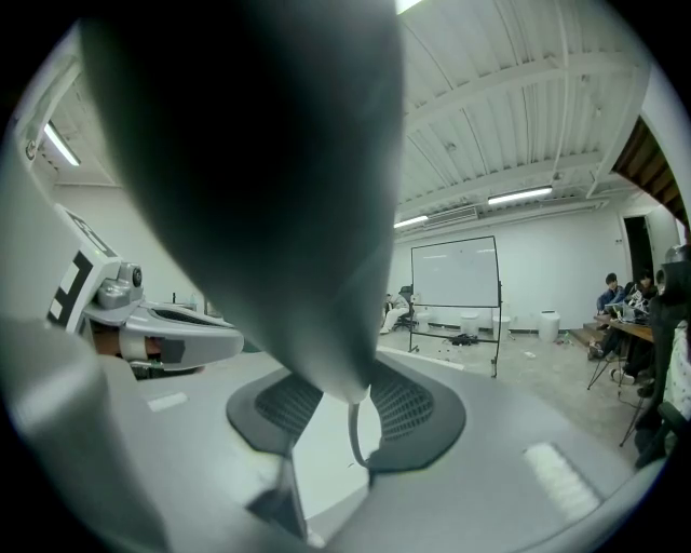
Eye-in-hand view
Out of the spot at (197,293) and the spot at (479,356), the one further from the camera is the spot at (197,293).
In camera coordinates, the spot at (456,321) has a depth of 11.2 ft.
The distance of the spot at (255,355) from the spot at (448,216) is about 14.5 ft.
